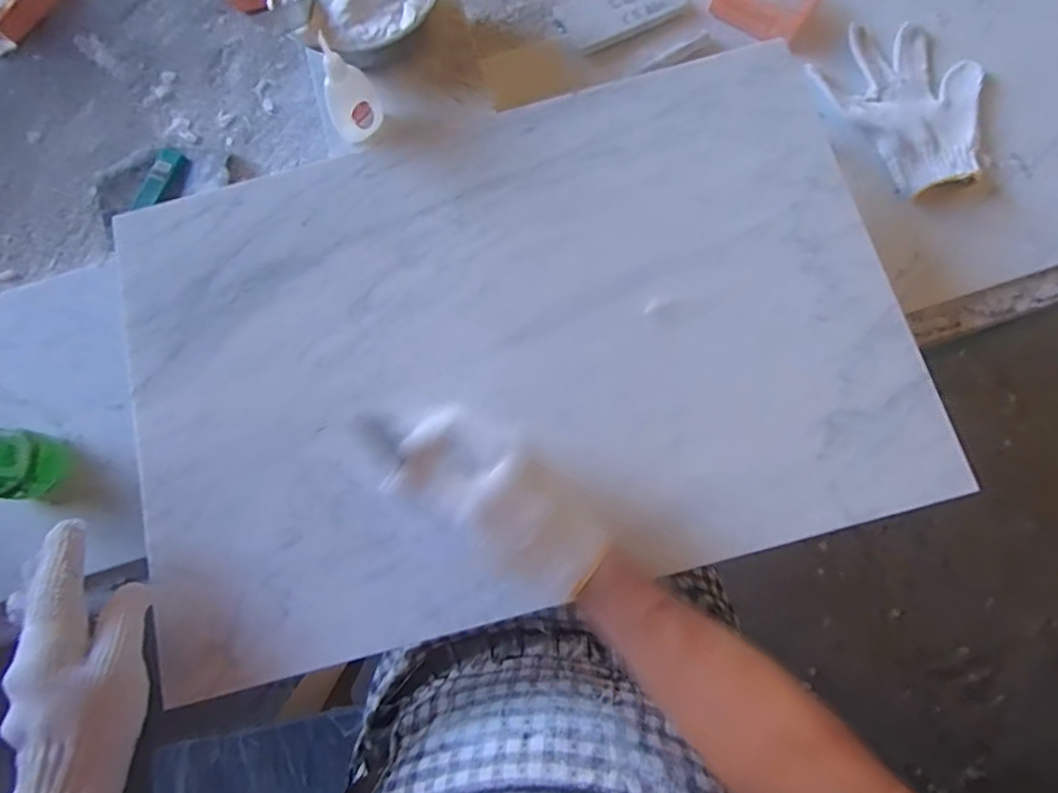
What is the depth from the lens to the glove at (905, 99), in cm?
54.0
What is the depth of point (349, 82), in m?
0.431
